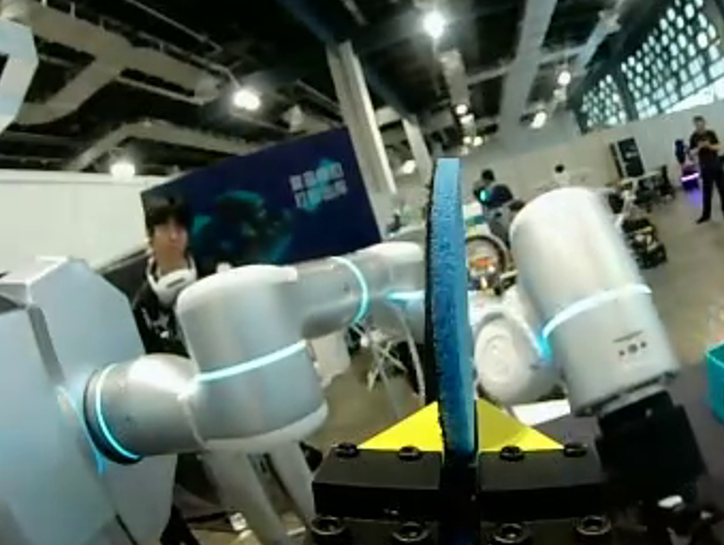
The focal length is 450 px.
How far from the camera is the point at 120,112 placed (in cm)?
567.0

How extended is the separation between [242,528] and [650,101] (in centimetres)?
809.3

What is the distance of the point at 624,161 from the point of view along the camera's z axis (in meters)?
5.991

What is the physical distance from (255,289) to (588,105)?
7.531m

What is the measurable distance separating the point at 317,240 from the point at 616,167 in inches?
241.15

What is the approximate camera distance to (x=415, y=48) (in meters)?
6.601

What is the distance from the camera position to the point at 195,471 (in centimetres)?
248.2

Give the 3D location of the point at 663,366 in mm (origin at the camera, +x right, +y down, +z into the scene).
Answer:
(212, 73, 266)

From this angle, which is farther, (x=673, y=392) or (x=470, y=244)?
(x=470, y=244)

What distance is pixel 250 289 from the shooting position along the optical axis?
0.437m

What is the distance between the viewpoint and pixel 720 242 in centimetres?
374.7

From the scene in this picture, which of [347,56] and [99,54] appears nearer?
[99,54]

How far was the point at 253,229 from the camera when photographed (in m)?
1.963

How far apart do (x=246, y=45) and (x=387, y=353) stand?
4641 mm

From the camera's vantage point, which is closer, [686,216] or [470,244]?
[470,244]

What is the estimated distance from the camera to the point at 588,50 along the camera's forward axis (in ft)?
20.199

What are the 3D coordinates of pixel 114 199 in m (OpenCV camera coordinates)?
(-2.096, -0.538, 3.310)

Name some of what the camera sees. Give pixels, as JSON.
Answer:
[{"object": "insole", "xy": [451, 289]}]
